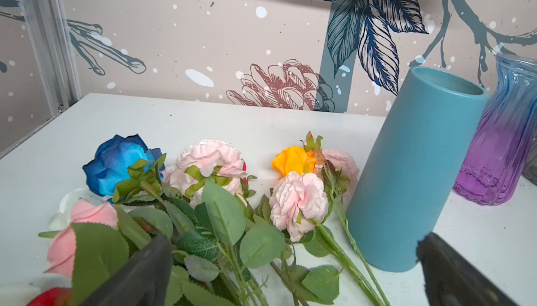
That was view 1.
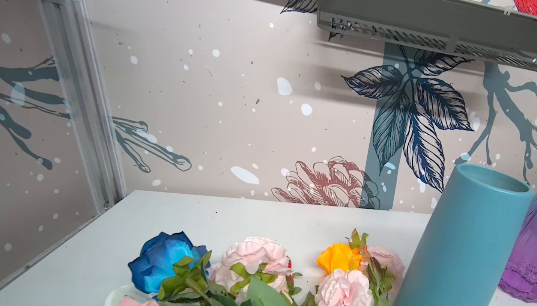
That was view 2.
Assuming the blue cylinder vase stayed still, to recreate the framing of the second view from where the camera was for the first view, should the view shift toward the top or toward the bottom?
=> Toward the top
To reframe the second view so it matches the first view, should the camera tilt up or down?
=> Down
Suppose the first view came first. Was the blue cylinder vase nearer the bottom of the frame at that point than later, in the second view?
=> No
